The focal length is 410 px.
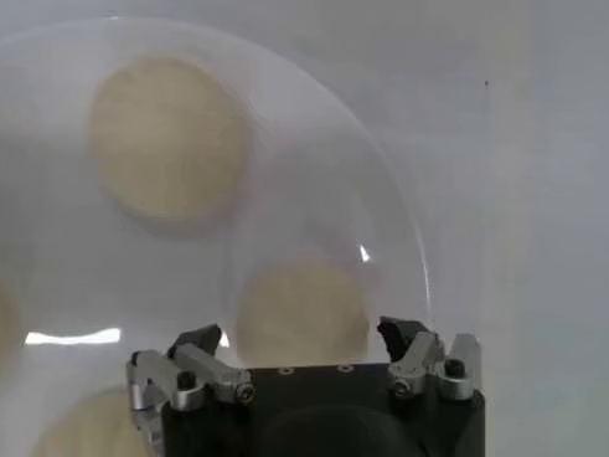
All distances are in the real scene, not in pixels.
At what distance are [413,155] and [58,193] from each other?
230 mm

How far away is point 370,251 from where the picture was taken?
27.6 centimetres

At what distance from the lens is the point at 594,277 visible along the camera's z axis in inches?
14.41

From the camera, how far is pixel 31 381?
20.5 centimetres

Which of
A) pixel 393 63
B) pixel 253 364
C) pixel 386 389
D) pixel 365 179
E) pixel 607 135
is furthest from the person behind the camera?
pixel 607 135

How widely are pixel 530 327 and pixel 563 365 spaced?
5.1 centimetres

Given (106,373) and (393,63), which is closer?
(106,373)

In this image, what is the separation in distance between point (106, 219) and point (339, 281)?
5.77 inches

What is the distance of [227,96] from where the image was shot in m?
0.242

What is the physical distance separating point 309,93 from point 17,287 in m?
0.197

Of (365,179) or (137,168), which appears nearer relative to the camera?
(137,168)

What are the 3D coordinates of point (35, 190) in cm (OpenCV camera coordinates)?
(-14.2, -2.0, 20.8)

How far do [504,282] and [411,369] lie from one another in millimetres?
203

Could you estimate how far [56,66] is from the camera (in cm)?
20.5

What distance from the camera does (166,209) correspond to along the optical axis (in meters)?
0.235

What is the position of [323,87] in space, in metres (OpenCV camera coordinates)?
(0.011, -0.088, 0.258)

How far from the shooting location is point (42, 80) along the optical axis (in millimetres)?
204

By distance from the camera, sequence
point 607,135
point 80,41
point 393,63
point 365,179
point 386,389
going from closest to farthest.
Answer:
point 386,389, point 80,41, point 365,179, point 393,63, point 607,135

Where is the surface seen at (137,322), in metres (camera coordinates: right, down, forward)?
(-0.095, 0.053, 0.227)

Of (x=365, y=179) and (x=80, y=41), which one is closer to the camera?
(x=80, y=41)

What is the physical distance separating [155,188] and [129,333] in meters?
0.084

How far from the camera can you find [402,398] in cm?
14.8

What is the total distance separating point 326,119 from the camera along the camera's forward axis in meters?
0.262
